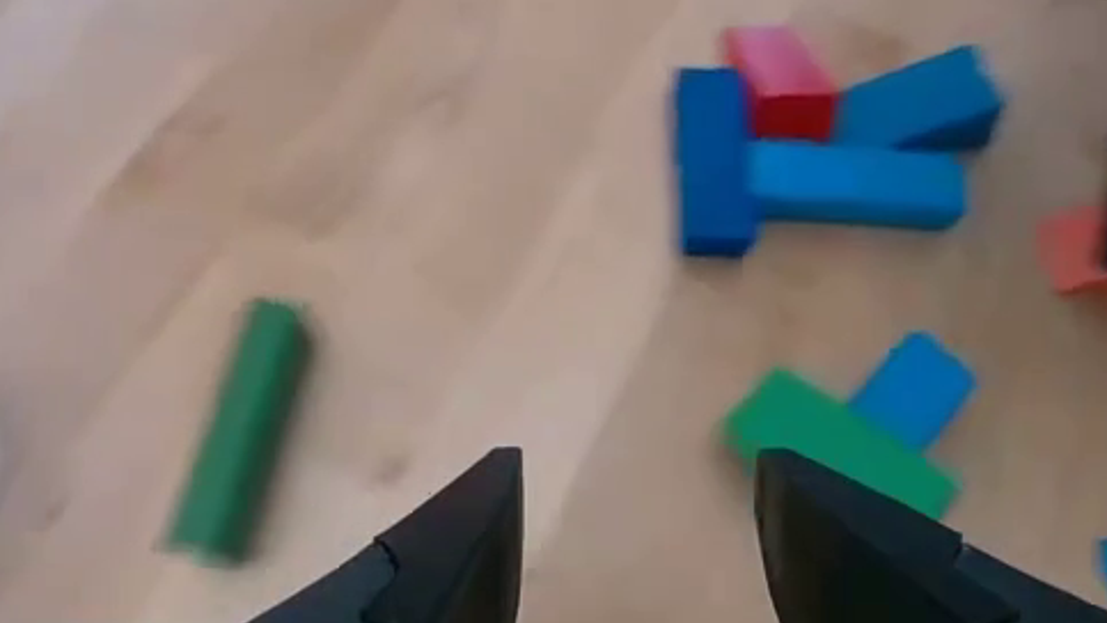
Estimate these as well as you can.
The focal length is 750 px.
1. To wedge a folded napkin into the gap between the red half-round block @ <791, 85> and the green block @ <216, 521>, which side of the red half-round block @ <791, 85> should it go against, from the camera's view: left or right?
Left.
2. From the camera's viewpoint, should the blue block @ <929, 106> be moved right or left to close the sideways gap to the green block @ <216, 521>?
Left.
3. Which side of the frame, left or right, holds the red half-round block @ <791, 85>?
Right.
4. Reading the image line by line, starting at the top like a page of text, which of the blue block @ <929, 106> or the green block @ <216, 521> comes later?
The green block.
